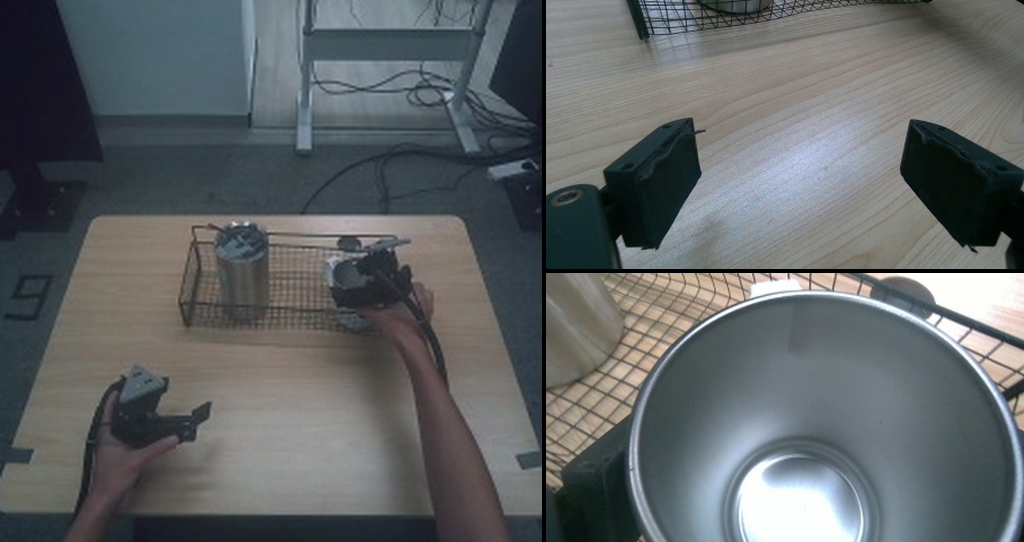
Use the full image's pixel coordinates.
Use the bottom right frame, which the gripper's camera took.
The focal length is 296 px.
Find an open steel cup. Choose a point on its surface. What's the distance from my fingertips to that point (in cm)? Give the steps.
Where the fingertips would meet: pixel (803, 416), depth ≈ 11.2 cm
Open steel cup: pixel (826, 433), depth ≈ 11.5 cm
Forward = object depth − fingertip depth = 11.5 − 11.2 = 0.3 cm
Right of the fingertips ≈ 0.9 cm
Down from the fingertips ≈ 0.7 cm
Total distance = √(forward² + right² + down²) = √(0.3² + 0.9² + 0.7²) = 1.2 cm
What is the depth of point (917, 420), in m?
0.089
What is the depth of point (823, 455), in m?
0.121
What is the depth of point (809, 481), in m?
0.118
